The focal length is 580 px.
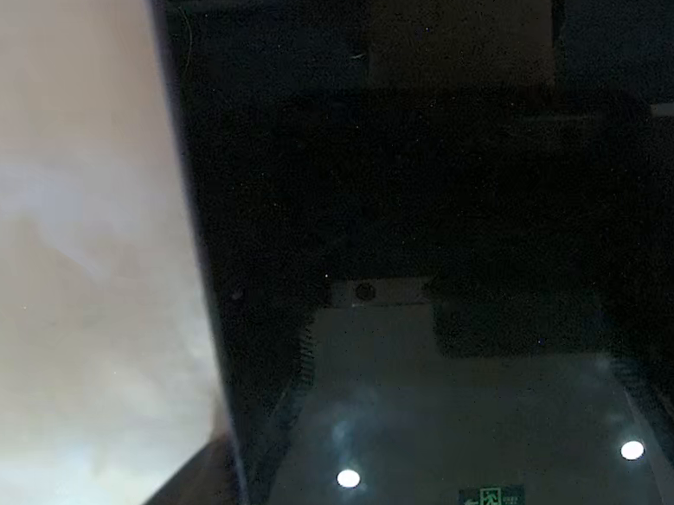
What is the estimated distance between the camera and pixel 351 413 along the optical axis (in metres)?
0.09

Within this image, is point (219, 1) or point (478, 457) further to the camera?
point (478, 457)

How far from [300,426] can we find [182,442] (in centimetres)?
2.3

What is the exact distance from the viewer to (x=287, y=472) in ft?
0.33

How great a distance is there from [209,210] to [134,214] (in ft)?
0.04

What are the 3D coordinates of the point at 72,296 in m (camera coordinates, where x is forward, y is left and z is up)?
(0.096, 0.036, -0.004)

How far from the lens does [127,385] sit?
0.10m

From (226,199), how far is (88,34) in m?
0.02

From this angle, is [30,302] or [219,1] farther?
[30,302]

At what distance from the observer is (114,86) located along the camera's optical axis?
0.08m

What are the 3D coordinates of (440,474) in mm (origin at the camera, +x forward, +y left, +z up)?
(96, -17, -31)

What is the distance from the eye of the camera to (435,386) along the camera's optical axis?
8.8 centimetres

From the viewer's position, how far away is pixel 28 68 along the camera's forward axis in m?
0.08

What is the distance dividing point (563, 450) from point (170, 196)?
6.7cm

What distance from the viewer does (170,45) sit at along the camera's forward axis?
71 mm

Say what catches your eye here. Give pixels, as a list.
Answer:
- phone [459, 43]

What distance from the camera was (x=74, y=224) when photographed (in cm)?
9.0
